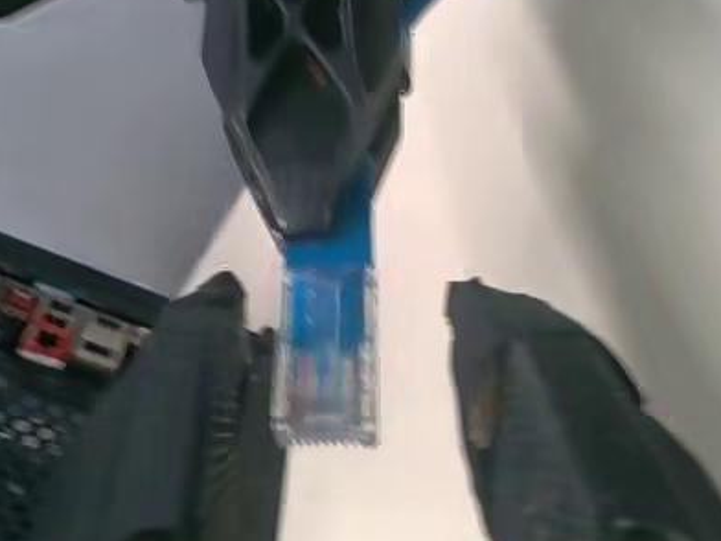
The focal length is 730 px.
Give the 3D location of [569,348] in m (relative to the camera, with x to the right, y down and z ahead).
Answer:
(0.022, 0.008, 0.080)

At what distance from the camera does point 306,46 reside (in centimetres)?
9.4

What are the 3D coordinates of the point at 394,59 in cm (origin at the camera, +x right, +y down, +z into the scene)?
(0.5, -2.9, 10.1)

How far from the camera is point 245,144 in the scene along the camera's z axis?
95 mm

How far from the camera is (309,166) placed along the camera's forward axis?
94 millimetres

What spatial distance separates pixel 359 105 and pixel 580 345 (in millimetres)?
40

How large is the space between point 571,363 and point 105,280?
11.71 inches

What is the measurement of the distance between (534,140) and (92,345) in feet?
0.674

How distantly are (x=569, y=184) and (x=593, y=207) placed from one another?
0.049 ft

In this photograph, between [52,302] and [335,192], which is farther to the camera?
[52,302]

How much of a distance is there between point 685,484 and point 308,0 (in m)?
0.071

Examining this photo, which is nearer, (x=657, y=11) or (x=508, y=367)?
(x=508, y=367)

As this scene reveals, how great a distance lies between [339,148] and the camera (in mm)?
95

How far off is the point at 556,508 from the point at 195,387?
1.52 inches

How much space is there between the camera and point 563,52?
24.7 cm

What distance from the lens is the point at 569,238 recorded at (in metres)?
0.209

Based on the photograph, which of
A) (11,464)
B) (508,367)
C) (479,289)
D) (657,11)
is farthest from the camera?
(11,464)

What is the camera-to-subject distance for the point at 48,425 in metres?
0.286

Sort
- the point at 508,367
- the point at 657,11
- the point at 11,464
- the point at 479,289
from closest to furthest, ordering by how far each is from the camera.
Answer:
the point at 508,367 < the point at 479,289 < the point at 657,11 < the point at 11,464

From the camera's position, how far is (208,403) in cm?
7.9

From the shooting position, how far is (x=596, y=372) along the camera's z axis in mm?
77

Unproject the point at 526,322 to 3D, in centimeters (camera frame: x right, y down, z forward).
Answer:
(2.0, 0.6, 8.9)
